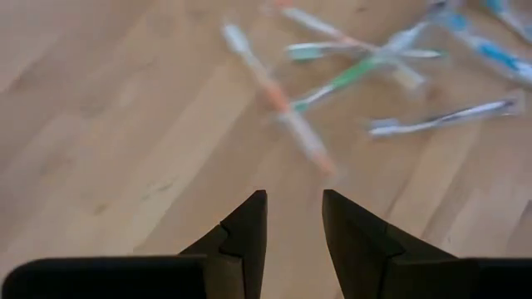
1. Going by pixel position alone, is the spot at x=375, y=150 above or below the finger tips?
The spot at x=375, y=150 appears above the finger tips in the photo.
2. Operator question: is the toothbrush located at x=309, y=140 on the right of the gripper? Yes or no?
Yes
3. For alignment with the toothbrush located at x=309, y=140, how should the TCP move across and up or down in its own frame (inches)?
The gripper should go 1.3 in right and 1.2 in down.
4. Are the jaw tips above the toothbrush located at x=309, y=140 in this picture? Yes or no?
No.
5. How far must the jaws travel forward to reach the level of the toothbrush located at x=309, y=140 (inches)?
Estimated 6.8 in.
